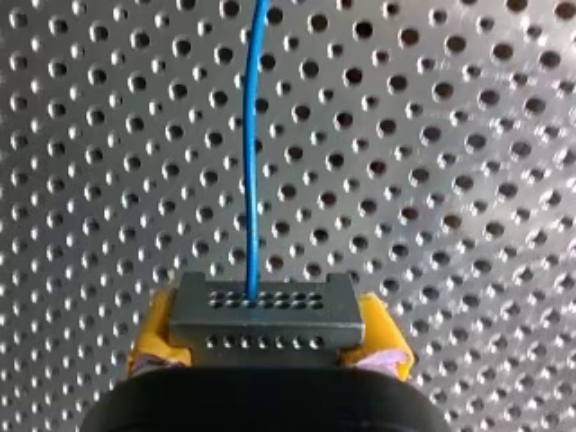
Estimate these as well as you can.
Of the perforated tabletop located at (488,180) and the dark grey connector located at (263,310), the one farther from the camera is the perforated tabletop.
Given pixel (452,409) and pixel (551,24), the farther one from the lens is pixel (452,409).
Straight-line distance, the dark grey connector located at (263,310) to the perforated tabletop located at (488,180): 17.7 centimetres.
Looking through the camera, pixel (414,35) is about 24.4 centimetres away.
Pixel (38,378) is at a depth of 32.3 centimetres.
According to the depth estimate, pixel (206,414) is 7.4 centimetres from the camera.
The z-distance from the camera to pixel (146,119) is 26.4 centimetres.
